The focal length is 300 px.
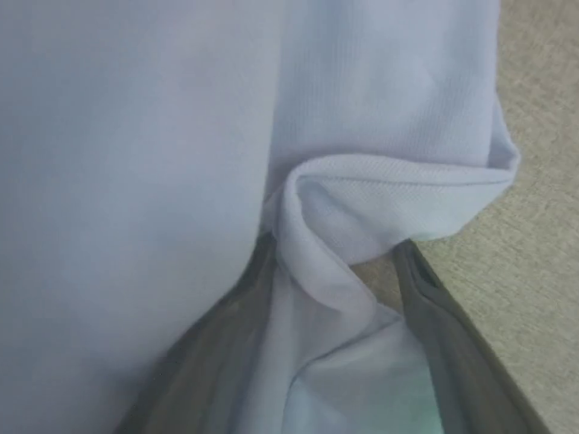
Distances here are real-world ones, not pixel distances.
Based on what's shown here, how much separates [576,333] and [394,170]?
8.8 centimetres

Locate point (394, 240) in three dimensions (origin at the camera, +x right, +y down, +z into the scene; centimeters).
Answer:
(3.3, 0.7, 8.9)

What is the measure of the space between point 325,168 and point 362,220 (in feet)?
0.063

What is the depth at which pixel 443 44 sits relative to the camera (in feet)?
0.270

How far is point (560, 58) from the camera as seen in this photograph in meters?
0.082

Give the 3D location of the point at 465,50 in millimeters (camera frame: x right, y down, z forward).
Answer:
(52, -49, 81)

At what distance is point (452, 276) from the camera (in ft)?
0.297

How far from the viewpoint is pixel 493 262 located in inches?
3.51

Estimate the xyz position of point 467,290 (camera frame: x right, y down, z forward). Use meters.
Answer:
(0.058, 0.024, 0.091)

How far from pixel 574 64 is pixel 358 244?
9.0cm

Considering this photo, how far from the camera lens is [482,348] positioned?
0.060 metres

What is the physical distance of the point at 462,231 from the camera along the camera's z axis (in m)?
0.089

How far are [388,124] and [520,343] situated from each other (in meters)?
0.086

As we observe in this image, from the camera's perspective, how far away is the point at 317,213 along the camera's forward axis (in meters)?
0.089

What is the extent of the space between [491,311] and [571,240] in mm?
36

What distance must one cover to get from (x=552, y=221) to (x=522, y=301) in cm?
2.8

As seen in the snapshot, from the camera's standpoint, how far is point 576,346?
90mm

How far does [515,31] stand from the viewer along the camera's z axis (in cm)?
8.2
